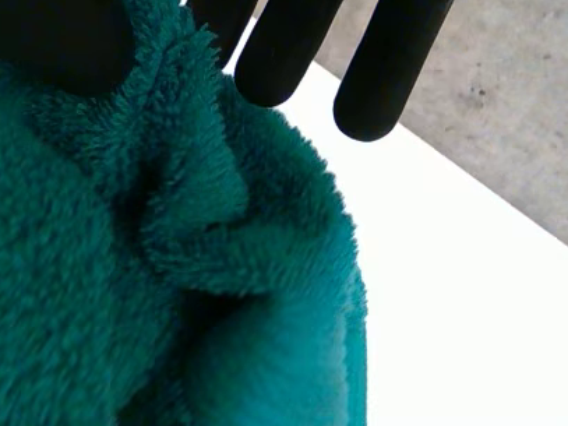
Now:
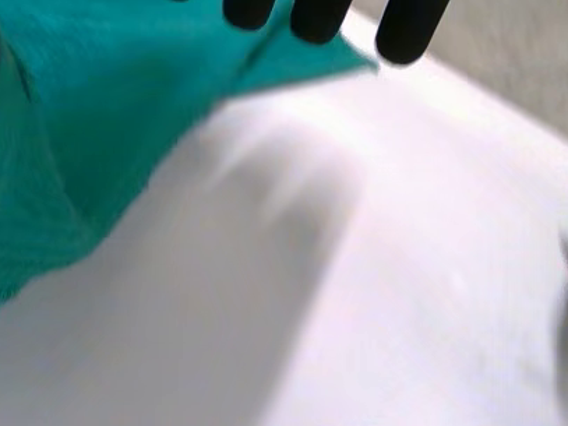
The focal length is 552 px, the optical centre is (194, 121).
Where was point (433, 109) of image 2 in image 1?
[549, 301]
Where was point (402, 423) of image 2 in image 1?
out of view
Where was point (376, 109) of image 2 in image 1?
[506, 312]
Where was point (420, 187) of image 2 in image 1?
[559, 410]
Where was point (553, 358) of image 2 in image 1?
out of view
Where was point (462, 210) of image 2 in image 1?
out of view
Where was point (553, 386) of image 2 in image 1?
out of view
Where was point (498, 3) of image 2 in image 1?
out of view
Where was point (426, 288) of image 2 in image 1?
out of view
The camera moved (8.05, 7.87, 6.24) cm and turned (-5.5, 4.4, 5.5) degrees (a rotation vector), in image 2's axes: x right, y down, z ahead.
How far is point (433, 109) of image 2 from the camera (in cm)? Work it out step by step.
Match in image 1: (549, 301)
Lens distortion: small
With the camera's turn undone = (549, 301) rotated by (5.5, -4.4, -5.5) degrees = (497, 207)
Shift in y = 207 - 109 = 98 px
Pixels from centre = 207 - 121 = 86 px
Depth = (focal length * move down - pixels from centre * move ahead) / shift = (552 * 7.87 - 86 * 6.24) / 98 = (4344.24 - 536.64) / 98 = 3807.6 / 98 = 38.9 cm
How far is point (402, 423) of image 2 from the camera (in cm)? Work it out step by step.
Match in image 1: out of view, so can't triangulate
Estimated depth ≈ 15.5 cm
